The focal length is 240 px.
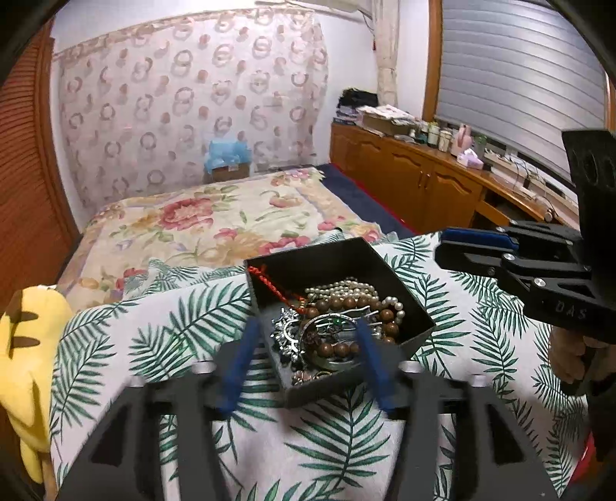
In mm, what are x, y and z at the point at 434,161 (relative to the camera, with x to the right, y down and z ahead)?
(764, -605, 1189)

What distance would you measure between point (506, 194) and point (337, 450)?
4.228 feet

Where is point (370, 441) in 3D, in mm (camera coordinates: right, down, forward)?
(49, 142, 144)

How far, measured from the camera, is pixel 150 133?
52.31 inches

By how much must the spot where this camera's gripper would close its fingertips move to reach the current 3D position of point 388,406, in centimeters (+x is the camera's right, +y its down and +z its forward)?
(2.6, 1.1, -6.8)

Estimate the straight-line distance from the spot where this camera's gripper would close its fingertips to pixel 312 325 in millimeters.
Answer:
65

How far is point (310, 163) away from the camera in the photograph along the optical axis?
6.851 feet

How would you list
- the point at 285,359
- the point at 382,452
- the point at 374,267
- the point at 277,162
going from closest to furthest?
the point at 382,452, the point at 285,359, the point at 374,267, the point at 277,162

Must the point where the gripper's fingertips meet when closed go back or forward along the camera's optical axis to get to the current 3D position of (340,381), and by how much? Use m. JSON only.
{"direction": "forward", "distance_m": 0.021}

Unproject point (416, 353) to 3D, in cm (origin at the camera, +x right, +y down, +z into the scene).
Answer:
(10.9, 9.1, 20.7)

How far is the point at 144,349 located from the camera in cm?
18.8

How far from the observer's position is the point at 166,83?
1.15 metres

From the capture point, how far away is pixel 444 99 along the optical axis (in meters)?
1.30

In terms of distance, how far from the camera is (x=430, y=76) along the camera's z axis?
1.25 meters

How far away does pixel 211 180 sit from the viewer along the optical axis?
1724 millimetres

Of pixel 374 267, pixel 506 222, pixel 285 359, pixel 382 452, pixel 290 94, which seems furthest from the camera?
pixel 290 94

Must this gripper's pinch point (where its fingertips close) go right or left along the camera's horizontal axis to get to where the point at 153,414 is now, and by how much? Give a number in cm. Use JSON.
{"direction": "left", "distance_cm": 5.2}

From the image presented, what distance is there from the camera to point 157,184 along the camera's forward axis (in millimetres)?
1603

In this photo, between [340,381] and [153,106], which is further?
[153,106]

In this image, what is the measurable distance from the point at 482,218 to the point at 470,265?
1311mm

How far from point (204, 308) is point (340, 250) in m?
0.16

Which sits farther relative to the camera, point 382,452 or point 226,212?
point 226,212

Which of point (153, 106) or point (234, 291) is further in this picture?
point (153, 106)

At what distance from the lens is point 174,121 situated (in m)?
1.39

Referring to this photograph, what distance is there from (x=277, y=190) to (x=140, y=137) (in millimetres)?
1300

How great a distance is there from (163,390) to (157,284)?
1.771ft

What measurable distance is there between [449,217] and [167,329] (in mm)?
1432
